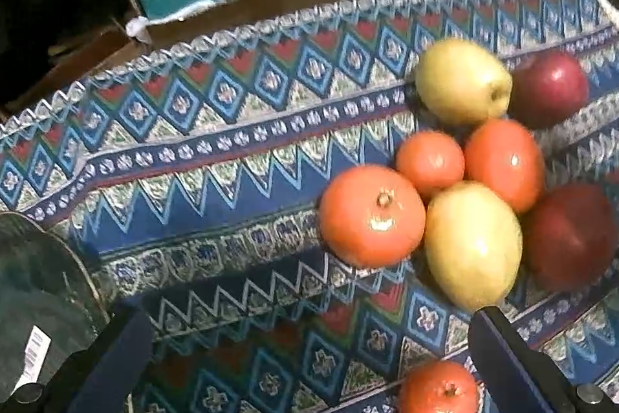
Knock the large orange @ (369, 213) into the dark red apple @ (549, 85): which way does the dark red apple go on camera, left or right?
right

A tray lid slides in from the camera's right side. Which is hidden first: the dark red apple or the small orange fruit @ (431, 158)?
the dark red apple

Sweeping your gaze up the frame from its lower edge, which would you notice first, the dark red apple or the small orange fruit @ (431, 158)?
the small orange fruit

